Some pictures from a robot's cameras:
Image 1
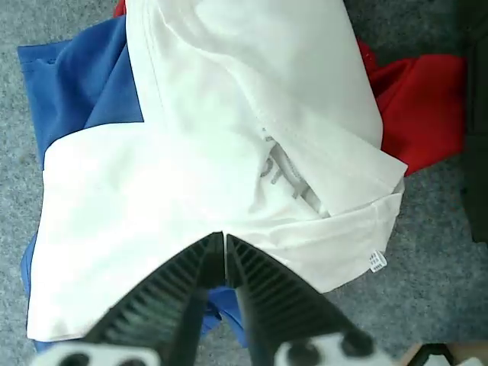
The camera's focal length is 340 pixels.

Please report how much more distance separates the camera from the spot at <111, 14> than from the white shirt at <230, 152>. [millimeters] 45 mm
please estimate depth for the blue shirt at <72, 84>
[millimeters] 204 mm
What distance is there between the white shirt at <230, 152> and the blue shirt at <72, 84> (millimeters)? 103 mm
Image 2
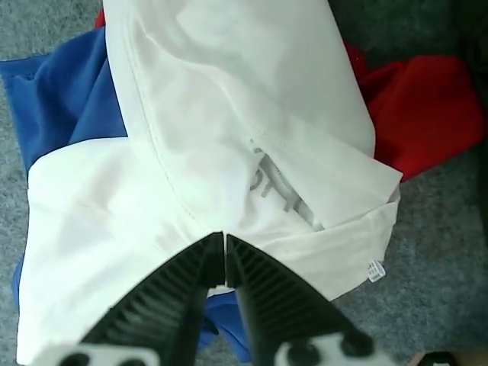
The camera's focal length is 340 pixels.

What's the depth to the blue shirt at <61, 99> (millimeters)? 199 mm
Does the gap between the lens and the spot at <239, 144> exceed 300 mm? no
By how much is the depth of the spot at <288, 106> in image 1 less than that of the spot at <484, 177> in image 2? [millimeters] 27 mm
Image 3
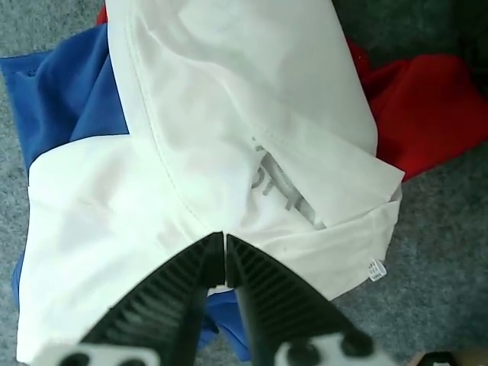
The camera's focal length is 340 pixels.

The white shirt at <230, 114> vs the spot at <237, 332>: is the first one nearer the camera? yes
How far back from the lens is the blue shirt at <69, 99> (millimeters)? 199 mm
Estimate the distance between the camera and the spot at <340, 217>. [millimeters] 175 mm
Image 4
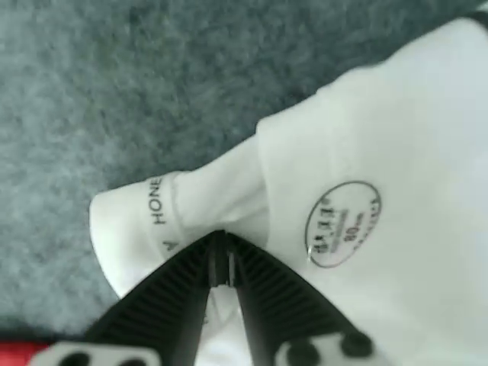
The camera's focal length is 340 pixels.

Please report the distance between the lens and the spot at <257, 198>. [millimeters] 108 mm
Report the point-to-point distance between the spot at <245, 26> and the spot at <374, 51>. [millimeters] 37 mm
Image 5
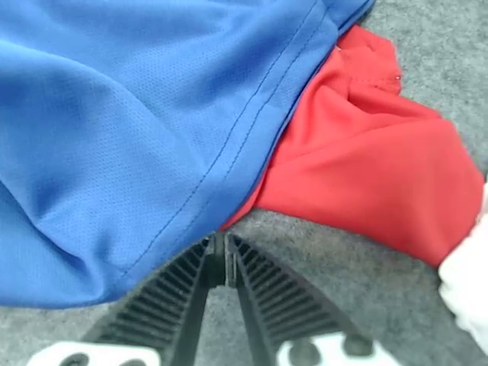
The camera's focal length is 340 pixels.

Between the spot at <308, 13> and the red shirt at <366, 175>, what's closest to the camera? the red shirt at <366, 175>
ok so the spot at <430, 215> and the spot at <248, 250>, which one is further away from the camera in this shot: the spot at <430, 215>
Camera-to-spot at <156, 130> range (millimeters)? 135 mm
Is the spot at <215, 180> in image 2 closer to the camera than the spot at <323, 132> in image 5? no
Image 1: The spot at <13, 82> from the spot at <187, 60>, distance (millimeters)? 152 mm
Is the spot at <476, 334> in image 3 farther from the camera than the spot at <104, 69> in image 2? yes
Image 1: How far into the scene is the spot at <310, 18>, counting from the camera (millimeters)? 179 mm
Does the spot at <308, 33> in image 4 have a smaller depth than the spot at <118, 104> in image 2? yes
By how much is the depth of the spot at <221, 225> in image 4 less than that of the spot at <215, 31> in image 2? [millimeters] 70 mm
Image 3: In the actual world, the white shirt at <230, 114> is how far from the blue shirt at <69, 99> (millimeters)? 95 mm
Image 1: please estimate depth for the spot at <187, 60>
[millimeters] 189 mm
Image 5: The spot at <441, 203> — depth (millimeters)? 145 mm
